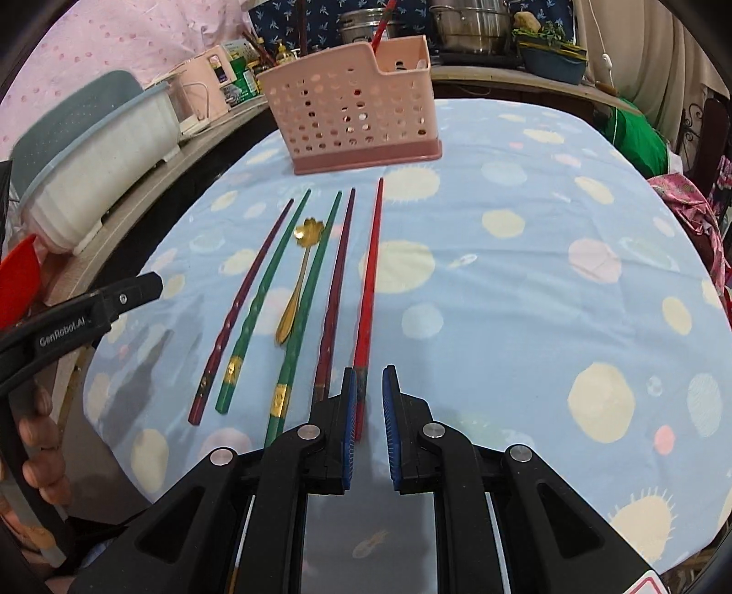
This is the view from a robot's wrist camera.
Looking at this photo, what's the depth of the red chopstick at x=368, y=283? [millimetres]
About 189mm
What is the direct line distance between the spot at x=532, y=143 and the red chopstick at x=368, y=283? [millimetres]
About 297mm
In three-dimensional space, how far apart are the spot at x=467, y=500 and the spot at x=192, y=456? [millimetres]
About 172mm
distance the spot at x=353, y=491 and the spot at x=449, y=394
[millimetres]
About 69mm
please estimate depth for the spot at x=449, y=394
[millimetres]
About 136mm
